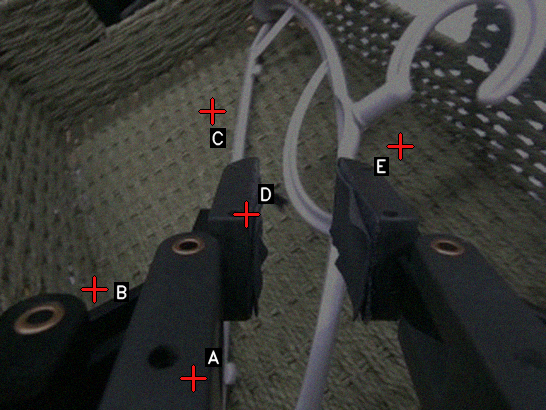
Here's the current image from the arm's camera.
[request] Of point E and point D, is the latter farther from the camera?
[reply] No
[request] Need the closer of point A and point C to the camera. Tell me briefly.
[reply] Point A, by the look of it.
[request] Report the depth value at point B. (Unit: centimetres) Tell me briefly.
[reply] 24.8 cm.
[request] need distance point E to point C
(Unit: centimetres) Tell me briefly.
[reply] About 15.7 cm apart.
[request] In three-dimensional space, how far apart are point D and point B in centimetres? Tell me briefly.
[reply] About 20.8 cm apart.
